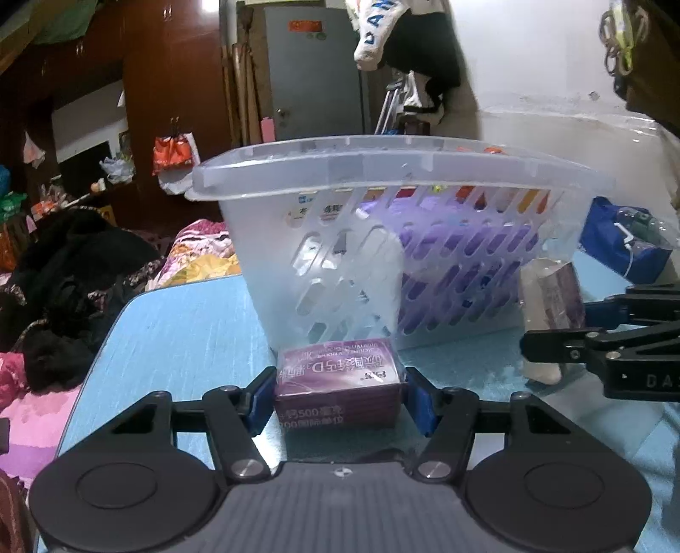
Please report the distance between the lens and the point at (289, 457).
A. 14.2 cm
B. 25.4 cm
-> A
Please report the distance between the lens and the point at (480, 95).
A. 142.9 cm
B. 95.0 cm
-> B
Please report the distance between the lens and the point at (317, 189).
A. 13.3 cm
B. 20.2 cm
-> A
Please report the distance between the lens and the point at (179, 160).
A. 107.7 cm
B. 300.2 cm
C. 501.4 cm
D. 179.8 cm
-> D
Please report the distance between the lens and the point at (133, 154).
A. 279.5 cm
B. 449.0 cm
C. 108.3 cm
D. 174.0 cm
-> D
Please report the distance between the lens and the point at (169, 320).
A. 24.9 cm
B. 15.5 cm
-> A
